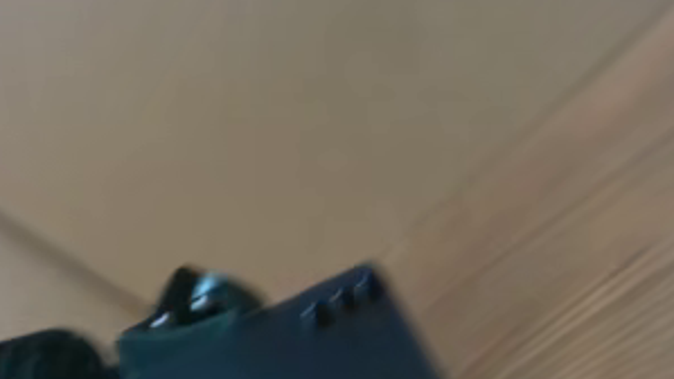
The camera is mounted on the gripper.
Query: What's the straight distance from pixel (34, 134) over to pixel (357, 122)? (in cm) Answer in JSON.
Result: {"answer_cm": 43.6}
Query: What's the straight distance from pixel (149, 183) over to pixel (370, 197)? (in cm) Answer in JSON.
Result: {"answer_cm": 29.1}
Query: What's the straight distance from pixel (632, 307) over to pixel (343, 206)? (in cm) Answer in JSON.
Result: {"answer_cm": 47.5}
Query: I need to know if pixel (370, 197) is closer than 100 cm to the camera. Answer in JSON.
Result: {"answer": true}
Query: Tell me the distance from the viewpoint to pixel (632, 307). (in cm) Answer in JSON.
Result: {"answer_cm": 38.9}
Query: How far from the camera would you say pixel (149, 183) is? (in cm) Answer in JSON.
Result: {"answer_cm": 92.3}
